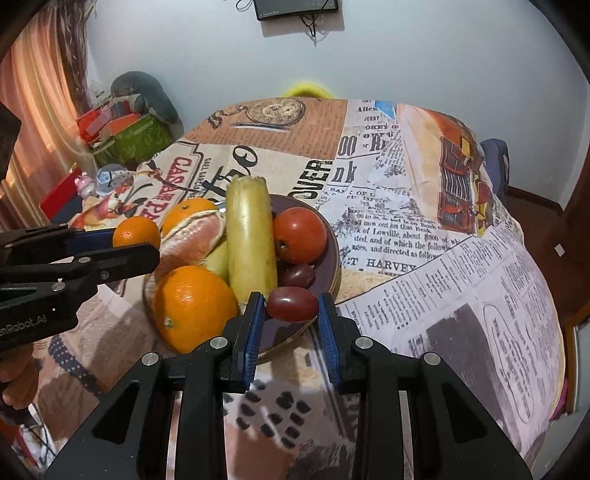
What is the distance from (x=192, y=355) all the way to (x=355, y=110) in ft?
1.65

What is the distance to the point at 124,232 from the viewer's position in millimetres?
115

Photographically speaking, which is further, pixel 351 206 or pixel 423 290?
pixel 351 206

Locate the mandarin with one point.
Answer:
[136,232]

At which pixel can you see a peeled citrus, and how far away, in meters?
(194, 236), 0.176 meters

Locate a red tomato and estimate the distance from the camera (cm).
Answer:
(299, 234), 17.6 cm

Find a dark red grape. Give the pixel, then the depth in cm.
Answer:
(291, 303), 11.5 cm

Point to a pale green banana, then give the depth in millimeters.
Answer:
(249, 236), 166 millimeters

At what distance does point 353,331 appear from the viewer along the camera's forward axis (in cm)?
8.4

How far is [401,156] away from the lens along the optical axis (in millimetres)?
298

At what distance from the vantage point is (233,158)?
1.270 feet

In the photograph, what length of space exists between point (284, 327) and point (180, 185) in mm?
319

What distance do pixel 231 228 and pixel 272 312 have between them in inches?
3.24

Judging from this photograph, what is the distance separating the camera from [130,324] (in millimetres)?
187

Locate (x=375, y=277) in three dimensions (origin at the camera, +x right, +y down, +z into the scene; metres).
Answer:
(0.076, 0.029, 0.189)

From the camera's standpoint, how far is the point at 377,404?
1.86 inches

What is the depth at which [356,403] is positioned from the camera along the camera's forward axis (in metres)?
0.13

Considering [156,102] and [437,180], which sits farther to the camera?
[156,102]

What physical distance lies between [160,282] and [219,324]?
0.169 feet

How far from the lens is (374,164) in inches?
12.62

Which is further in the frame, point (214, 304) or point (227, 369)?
point (214, 304)

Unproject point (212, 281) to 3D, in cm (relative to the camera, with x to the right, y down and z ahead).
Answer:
(-4.9, 2.4, 14.0)
